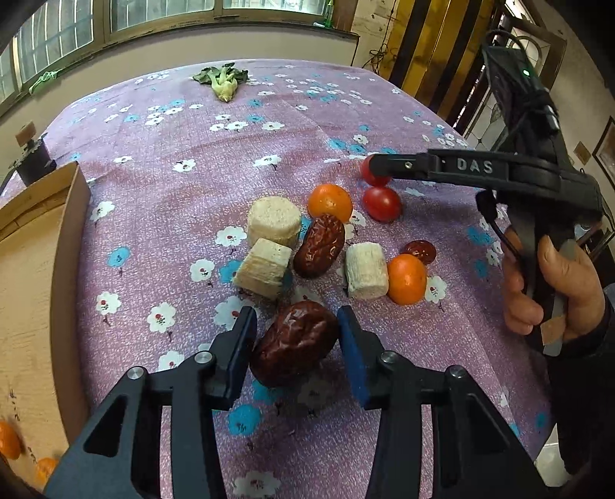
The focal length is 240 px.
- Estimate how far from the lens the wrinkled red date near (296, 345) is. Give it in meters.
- 0.097 m
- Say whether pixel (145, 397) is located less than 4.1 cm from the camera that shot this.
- no
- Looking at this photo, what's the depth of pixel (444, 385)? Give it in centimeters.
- 6.1 cm
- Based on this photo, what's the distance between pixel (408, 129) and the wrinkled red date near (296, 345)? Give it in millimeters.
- 389 mm
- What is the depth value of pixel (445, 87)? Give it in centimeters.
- 93.2 cm
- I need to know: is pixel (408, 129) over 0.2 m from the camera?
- yes
